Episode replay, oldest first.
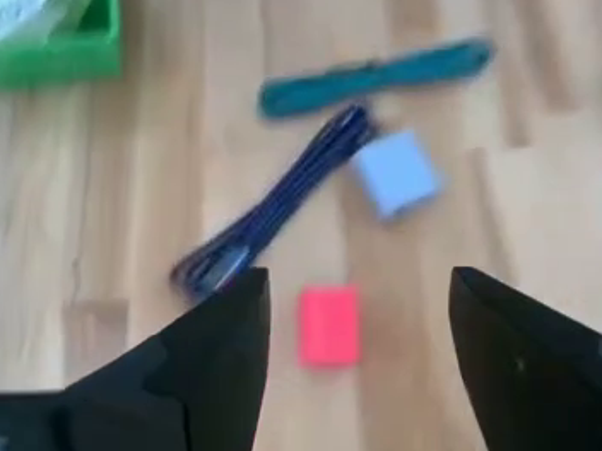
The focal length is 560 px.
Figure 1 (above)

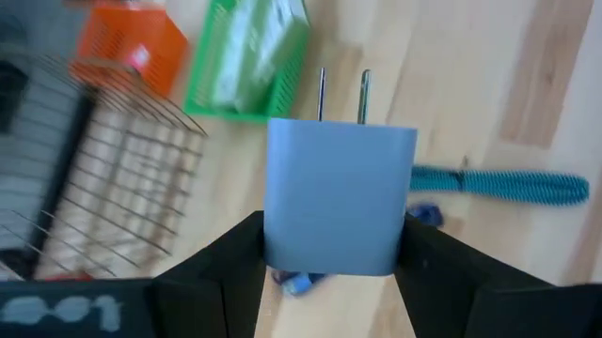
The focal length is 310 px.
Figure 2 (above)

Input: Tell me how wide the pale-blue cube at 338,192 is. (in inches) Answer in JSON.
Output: {"answer_in": 1.6}
